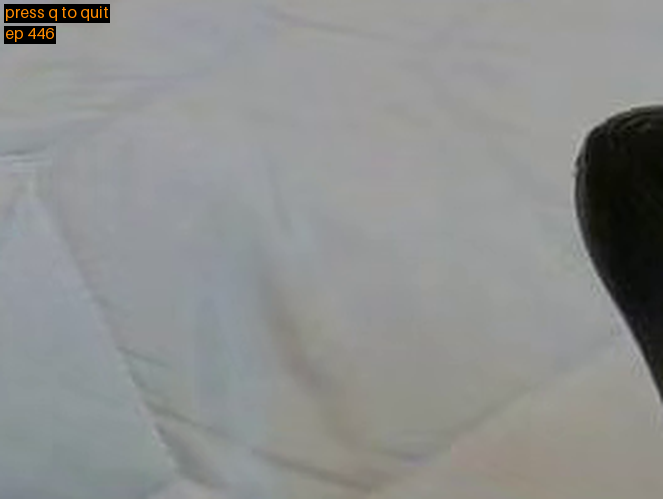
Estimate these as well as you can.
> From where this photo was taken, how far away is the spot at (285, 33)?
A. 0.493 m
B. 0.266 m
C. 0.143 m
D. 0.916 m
B. 0.266 m
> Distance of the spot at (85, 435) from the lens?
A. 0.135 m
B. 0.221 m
B. 0.221 m
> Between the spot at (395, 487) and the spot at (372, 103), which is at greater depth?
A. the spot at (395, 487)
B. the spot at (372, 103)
B. the spot at (372, 103)
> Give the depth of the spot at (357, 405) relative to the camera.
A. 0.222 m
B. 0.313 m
A. 0.222 m
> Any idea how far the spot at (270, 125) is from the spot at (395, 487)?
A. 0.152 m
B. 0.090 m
B. 0.090 m
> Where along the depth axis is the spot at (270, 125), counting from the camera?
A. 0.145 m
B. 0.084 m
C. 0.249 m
C. 0.249 m
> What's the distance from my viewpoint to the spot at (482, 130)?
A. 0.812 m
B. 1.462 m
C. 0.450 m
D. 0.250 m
D. 0.250 m
